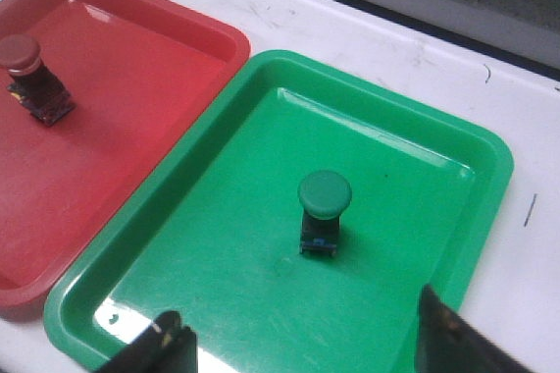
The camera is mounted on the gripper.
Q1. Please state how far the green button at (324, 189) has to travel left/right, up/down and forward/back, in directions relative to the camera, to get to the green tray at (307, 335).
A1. Left by 0.4 inches / down by 4.2 inches / forward by 0.9 inches.

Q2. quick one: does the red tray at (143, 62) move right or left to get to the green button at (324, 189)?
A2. Right.

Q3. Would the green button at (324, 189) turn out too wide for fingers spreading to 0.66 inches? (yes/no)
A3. Yes.

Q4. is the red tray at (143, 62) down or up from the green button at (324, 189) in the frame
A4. Up.

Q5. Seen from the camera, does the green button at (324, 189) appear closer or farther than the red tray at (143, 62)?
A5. Closer.

